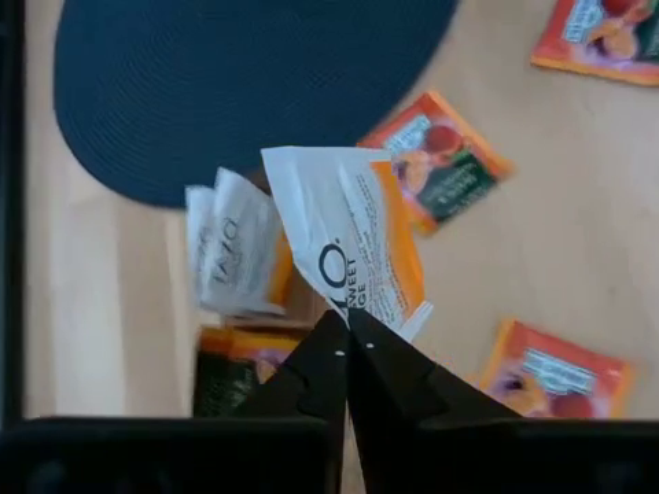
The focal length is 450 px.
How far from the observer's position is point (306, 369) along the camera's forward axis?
0.233 feet

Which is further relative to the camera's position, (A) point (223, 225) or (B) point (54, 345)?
(B) point (54, 345)

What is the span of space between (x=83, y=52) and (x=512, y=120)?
374 mm

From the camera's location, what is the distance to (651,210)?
240 millimetres

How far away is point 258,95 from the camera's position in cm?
32.8

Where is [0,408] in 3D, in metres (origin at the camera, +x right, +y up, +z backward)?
(-0.251, -0.123, -0.323)

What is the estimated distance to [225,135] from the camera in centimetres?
33.1

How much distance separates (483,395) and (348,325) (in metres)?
0.034

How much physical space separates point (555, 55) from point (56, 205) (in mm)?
391

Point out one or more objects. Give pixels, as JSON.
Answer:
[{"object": "white-and-orange tea sachet", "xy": [353, 240]}]

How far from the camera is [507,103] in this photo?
27.4 cm

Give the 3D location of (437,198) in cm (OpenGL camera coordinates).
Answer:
(6.5, 2.9, -27.2)

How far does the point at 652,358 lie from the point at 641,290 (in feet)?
0.112

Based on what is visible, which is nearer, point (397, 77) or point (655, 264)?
point (655, 264)

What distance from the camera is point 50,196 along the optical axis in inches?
14.79

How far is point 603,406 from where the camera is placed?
225 mm

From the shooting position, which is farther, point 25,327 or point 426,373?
point 25,327

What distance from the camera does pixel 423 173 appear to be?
27.8 centimetres
